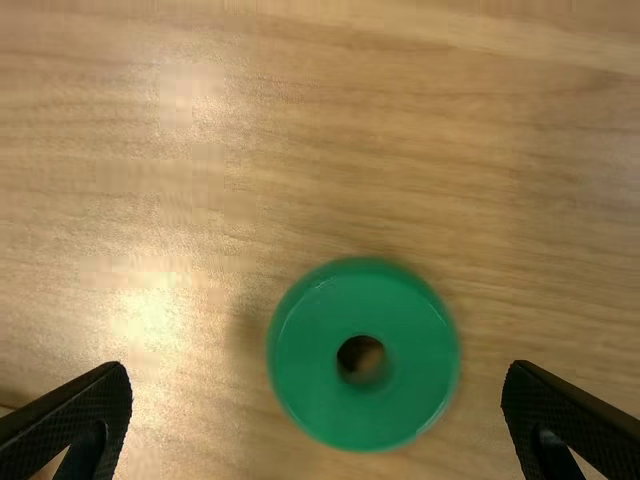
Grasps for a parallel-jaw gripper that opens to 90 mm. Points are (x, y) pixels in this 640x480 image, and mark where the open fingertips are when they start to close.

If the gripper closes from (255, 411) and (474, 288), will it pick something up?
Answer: Yes

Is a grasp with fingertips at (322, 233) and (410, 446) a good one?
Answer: Yes

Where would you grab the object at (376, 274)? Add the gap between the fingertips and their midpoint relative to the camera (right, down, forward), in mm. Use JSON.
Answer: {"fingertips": [[239, 368], [480, 314]], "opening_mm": 79, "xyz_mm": [14, 32, 124]}

